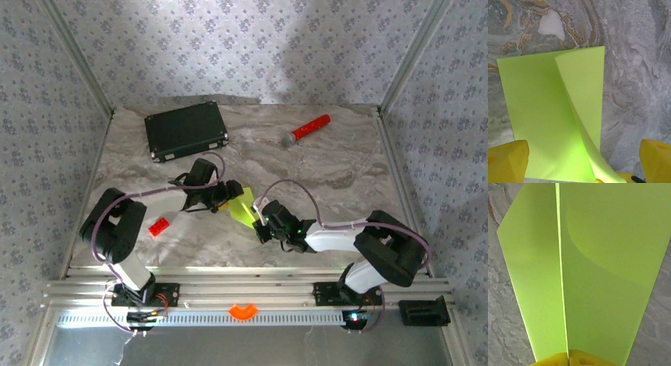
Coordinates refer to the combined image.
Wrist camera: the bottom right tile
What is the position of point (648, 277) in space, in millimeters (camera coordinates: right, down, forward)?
(36, 2, 121)

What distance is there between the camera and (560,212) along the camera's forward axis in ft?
0.442

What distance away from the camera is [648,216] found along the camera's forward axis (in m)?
0.131

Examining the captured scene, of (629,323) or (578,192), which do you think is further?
(578,192)

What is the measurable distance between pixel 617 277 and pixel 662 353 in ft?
0.138

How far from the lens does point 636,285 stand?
12.0 cm

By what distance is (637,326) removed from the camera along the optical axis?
0.114m

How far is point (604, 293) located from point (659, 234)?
0.045 meters

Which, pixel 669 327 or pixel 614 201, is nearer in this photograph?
pixel 669 327

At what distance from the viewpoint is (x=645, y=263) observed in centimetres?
12.4

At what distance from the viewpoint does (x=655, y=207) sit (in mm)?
133

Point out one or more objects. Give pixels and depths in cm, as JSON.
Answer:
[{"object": "sheet", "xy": [614, 235], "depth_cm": 12.9}]

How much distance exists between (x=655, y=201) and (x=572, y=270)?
6.3cm

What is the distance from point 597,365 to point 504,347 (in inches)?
2.28

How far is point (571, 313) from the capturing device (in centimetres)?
11.5

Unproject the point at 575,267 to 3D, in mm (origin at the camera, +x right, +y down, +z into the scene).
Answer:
(-2, -4, 124)

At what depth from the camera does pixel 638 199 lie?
135mm
